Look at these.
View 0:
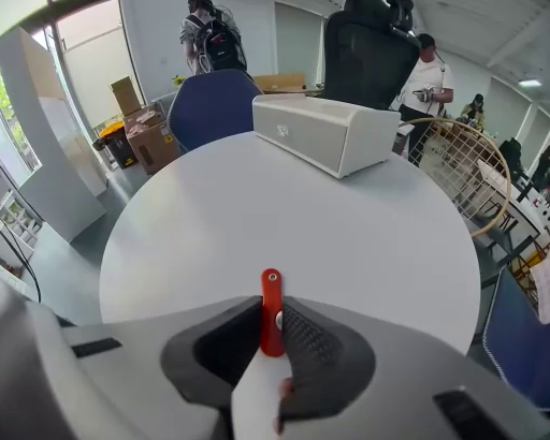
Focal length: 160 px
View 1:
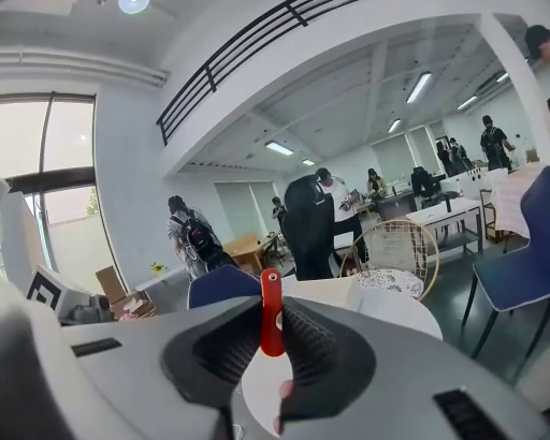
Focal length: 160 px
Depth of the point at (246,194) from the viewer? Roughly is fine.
4934 millimetres

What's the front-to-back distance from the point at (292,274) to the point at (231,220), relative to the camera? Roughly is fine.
2772 millimetres

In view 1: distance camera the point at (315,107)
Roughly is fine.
2677 millimetres

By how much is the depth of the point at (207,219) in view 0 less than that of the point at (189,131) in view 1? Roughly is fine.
1933 millimetres

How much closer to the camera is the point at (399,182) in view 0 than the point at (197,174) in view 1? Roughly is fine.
3224 millimetres

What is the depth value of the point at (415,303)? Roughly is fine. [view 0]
96 millimetres

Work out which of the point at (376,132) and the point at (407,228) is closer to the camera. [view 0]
the point at (407,228)

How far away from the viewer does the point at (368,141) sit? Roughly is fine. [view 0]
178 millimetres

